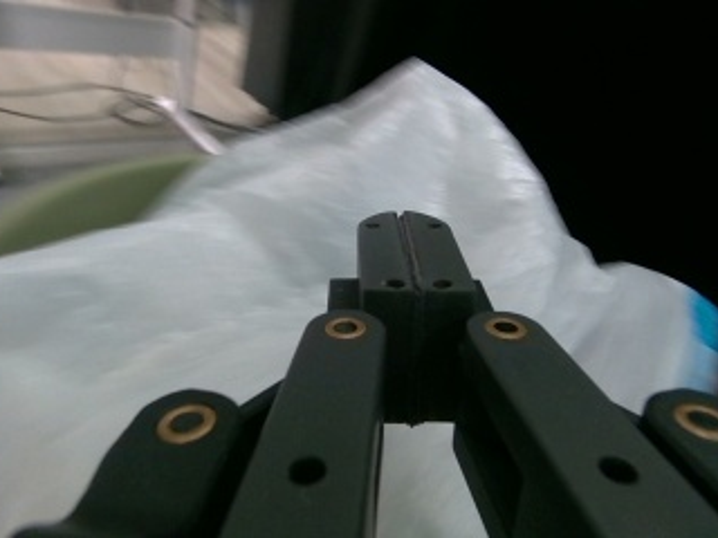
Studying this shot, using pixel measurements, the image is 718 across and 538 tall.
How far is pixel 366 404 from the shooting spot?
6.1cm

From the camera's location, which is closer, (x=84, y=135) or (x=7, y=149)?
(x=7, y=149)

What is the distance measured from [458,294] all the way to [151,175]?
16.7 cm

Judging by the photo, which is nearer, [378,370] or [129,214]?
[378,370]

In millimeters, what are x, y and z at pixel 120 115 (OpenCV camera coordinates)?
(-931, -600, 1912)

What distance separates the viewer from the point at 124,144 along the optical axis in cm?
176.9

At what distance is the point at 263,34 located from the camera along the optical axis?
72.42 inches

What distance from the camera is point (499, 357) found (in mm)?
70

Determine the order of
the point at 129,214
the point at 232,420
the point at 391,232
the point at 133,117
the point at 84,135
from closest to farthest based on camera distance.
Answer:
the point at 232,420, the point at 391,232, the point at 129,214, the point at 84,135, the point at 133,117

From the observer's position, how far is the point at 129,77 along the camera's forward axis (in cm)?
217.0

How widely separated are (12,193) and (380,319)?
5.433 ft

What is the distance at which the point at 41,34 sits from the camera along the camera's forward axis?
1.55 meters

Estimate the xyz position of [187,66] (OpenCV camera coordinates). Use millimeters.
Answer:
(-662, -785, 1889)

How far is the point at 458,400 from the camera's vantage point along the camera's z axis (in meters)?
0.09

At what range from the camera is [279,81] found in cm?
180.3

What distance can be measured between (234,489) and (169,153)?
76.33 inches

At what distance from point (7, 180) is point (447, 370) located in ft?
5.66

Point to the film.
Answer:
[234,294]
